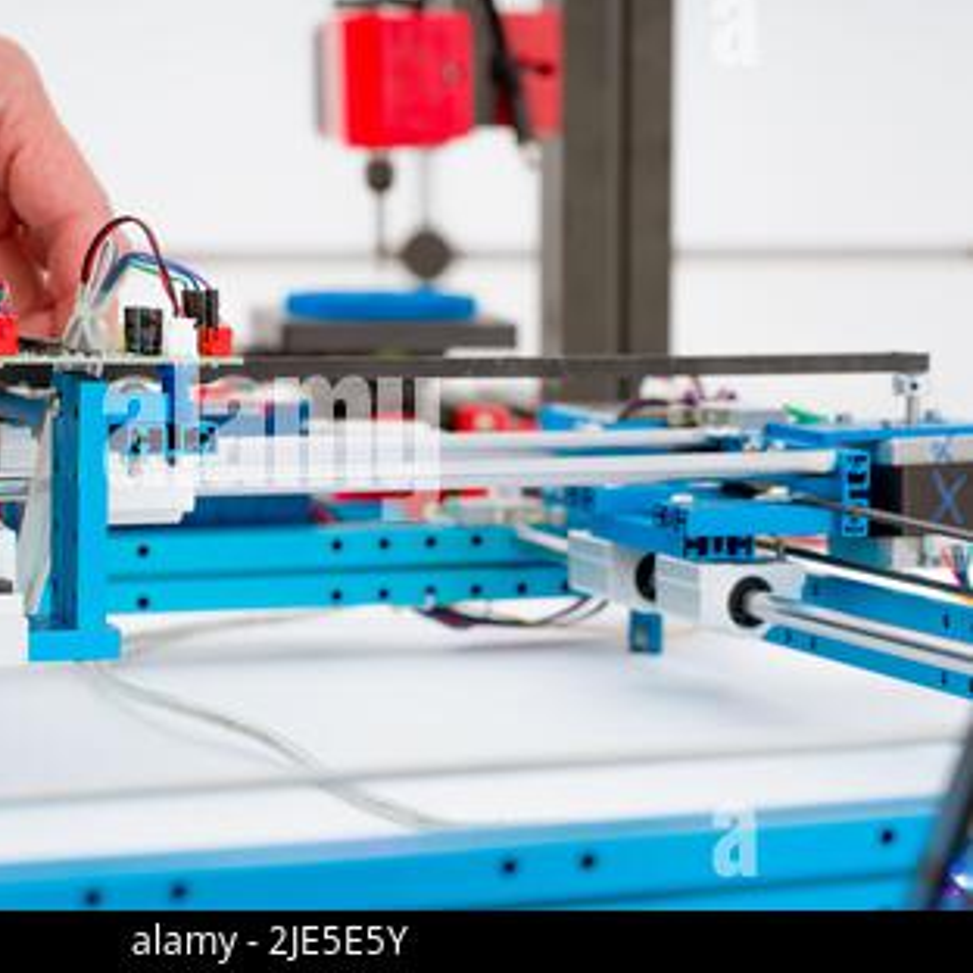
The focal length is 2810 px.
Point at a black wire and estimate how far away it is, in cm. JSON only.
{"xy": [553, 619], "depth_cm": 101.3}
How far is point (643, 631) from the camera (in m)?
0.96
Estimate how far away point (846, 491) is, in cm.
90.3
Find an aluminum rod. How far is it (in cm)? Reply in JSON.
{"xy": [478, 469], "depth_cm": 87.9}
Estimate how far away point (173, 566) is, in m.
0.95
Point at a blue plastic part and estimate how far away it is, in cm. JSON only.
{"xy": [79, 531], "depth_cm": 74.9}
